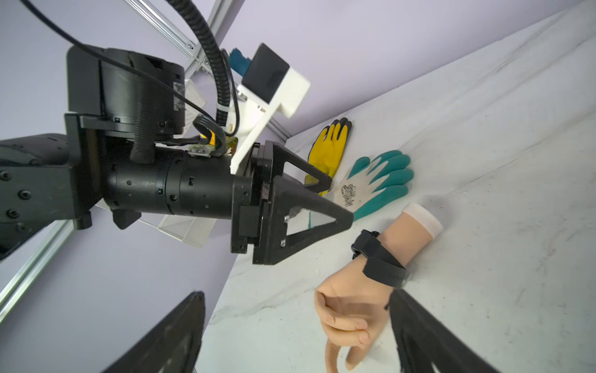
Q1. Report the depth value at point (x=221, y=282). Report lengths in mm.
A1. roughly 669 mm

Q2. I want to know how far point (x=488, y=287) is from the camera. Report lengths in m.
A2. roughly 0.220 m

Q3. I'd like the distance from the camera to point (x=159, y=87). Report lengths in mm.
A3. roughly 150 mm

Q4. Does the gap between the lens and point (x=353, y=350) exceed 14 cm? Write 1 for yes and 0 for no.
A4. 1

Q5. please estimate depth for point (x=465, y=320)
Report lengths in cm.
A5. roughly 21.9 cm

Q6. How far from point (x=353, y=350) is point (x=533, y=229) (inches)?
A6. roughly 9.2 in

